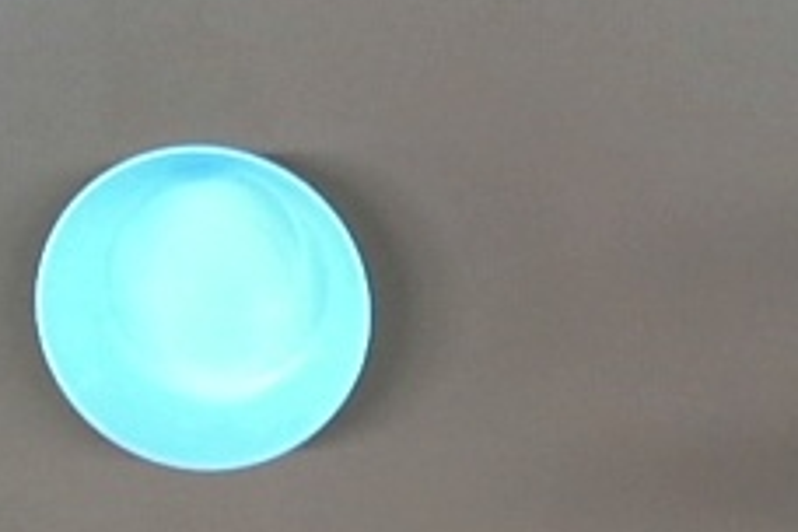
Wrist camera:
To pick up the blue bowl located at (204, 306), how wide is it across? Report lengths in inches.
My estimate is 4.8 in.
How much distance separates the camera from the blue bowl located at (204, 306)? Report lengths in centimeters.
52.6 cm.
